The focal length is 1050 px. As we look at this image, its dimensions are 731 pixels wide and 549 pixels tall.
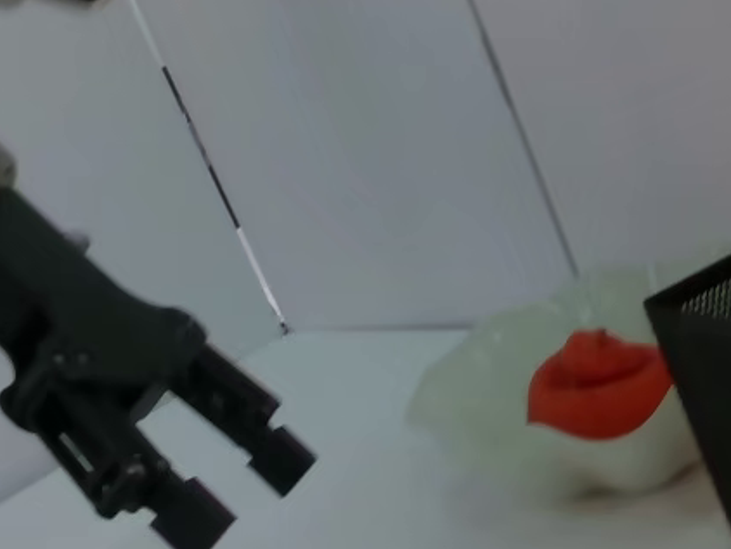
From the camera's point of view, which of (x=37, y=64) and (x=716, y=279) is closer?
(x=716, y=279)

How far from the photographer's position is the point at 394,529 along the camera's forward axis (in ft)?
1.831

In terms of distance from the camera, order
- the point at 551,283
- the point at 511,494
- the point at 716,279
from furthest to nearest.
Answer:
the point at 551,283, the point at 511,494, the point at 716,279

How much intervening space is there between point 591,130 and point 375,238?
27.9 centimetres

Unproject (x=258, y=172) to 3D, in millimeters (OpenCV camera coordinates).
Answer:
(-99, -95, 972)

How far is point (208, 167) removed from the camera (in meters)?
1.033

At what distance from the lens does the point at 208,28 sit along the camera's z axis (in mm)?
926

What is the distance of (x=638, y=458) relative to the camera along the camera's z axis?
45.4 cm

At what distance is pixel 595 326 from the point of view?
2.029 ft

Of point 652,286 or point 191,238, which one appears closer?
point 652,286

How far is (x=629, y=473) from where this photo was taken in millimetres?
465

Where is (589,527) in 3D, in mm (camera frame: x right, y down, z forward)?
(102, 116, 480)

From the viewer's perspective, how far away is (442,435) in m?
0.545

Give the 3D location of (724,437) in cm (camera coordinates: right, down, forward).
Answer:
(13.3, 6.0, 38.8)

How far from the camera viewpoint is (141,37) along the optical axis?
1000mm

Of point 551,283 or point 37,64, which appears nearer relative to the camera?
point 551,283

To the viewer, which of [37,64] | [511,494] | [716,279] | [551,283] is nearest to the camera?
[716,279]

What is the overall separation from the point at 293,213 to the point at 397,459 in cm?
36.6

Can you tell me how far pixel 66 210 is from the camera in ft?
3.148

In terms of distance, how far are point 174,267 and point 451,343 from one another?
1.056ft

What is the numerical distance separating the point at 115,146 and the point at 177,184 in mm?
69

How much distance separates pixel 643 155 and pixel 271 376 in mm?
435

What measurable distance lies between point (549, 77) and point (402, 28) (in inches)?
5.27
